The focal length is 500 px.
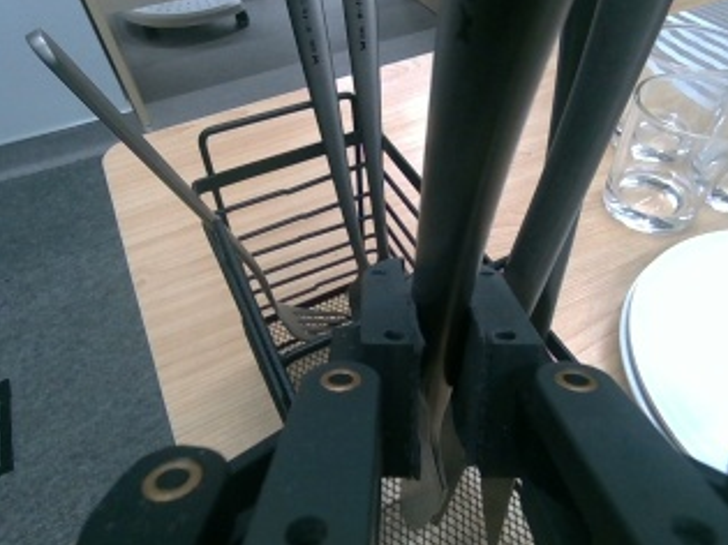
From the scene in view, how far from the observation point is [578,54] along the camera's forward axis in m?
0.110

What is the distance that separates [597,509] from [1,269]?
1.406 meters

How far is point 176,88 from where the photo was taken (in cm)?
162.3

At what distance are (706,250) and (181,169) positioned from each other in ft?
1.263

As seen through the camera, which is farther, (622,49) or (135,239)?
(135,239)

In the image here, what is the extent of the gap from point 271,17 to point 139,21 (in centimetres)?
48.3

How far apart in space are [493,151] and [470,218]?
0.012 m

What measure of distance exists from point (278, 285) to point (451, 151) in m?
0.270

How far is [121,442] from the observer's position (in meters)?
0.894

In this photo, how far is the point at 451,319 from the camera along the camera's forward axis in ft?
0.283

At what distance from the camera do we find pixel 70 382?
0.973m

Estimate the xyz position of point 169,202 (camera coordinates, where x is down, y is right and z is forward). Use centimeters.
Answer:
(-5.4, -14.9, 38.7)

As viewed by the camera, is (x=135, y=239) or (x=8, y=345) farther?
(x=8, y=345)

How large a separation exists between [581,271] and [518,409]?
10.90 inches

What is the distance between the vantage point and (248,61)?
67.73 inches

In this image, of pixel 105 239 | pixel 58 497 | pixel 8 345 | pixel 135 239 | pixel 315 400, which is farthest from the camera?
pixel 105 239

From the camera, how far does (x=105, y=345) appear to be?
102.1 cm

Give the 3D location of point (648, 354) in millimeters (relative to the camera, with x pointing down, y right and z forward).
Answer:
(44, 154, 265)

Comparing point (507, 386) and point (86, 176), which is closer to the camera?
point (507, 386)

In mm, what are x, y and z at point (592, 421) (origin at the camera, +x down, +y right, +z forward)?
(19, 28, 61)

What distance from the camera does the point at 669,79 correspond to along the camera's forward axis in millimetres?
325

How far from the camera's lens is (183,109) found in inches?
60.82

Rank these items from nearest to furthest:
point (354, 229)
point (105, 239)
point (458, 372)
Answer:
point (458, 372) → point (354, 229) → point (105, 239)
